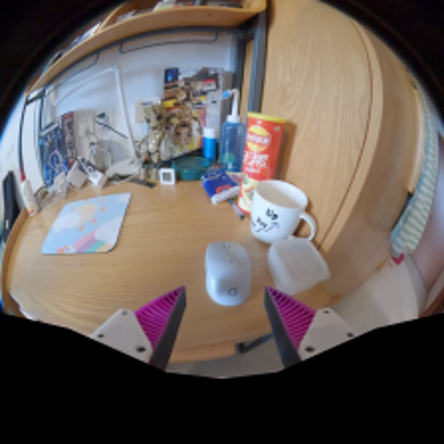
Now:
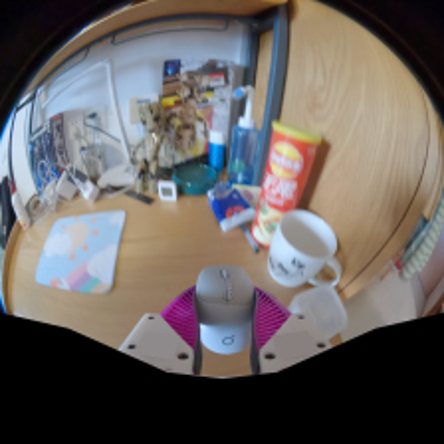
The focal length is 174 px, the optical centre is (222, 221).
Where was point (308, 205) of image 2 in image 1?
[284, 178]
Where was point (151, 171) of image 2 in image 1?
[154, 161]
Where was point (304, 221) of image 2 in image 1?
[278, 186]
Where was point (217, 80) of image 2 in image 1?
[209, 85]
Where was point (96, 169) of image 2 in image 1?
[103, 162]
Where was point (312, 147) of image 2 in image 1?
[277, 126]
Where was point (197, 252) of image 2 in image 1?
[190, 219]
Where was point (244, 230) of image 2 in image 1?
[231, 203]
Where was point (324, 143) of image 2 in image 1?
[290, 125]
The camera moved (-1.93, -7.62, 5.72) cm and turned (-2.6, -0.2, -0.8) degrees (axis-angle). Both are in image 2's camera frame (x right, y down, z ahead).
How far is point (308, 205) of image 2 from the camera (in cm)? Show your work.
Match in image 1: (284, 178)
Lens distortion: too large to triangulate
Depth ~ 28.6 cm
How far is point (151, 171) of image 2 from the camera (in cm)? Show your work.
Match in image 1: (154, 161)
Lens distortion: too large to triangulate
Depth ~ 39.7 cm
